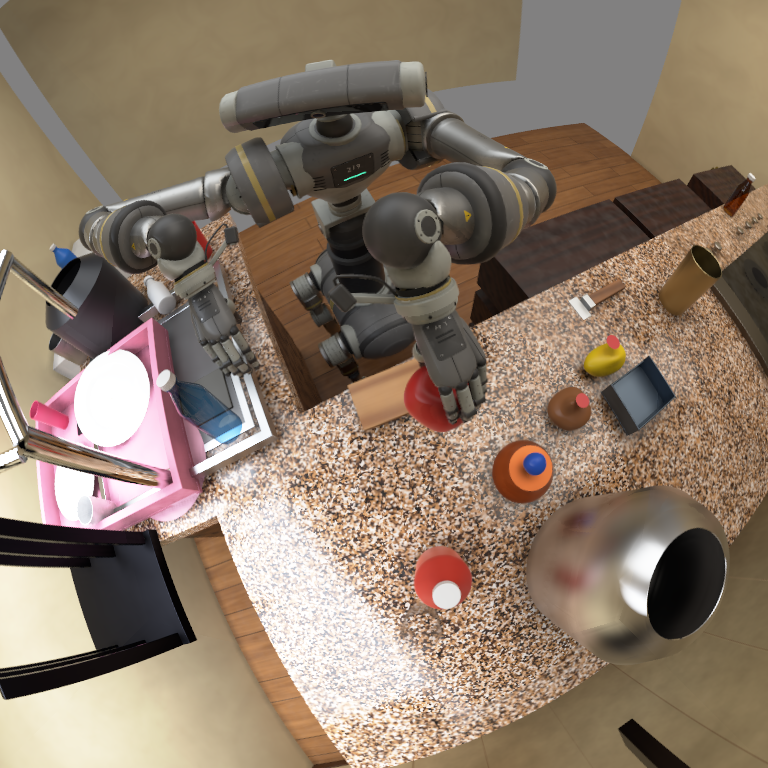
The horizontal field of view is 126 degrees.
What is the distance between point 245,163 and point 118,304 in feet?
1.847

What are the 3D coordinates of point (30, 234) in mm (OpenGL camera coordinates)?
(-1716, 726, -945)

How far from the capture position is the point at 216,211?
55.4 cm

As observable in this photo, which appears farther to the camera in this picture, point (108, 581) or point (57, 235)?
point (57, 235)

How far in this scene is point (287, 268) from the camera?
2.026m

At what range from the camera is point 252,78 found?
203.1 centimetres

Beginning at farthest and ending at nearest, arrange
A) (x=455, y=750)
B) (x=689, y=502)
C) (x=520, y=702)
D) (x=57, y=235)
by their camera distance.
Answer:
(x=57, y=235) > (x=455, y=750) > (x=520, y=702) > (x=689, y=502)

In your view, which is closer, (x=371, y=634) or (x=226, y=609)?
(x=371, y=634)

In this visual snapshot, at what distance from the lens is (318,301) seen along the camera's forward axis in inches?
53.51

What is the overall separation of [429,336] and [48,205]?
225.9 cm

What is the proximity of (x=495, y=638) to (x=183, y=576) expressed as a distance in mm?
1411

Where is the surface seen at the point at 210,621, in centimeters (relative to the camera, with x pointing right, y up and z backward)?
(-80.4, -110.1, -121.2)

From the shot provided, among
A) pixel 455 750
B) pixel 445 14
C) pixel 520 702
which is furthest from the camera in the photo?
pixel 445 14

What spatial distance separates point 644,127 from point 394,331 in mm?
3178

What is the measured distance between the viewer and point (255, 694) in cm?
110.3

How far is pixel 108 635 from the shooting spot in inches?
20.03

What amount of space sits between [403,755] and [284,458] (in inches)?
27.11

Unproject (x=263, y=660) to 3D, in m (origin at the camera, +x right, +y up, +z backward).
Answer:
(-0.581, -1.334, -1.238)

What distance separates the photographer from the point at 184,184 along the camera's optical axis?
0.516 metres

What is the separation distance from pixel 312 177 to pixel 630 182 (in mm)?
2988

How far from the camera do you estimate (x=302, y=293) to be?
4.311 feet

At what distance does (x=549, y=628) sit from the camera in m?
0.486

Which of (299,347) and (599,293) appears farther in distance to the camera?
(299,347)
